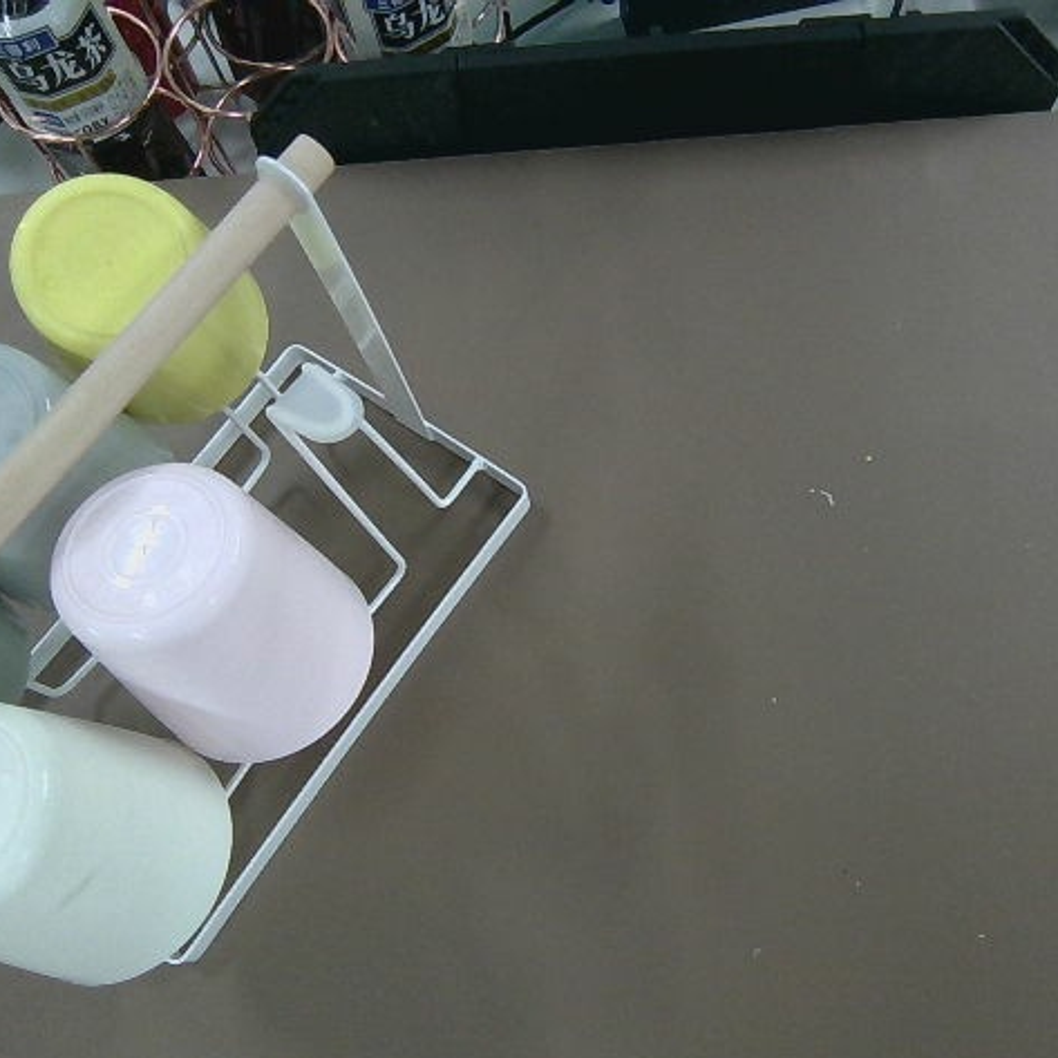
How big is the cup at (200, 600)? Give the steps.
Actual size ≈ 10.0 cm
Edge pixels: (89, 500), (335, 722)
Size in the image = √((335 − 89)² + (722 − 500)²) = 331 px
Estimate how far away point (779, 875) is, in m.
0.397
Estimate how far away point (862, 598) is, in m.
0.431
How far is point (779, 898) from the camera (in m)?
0.394
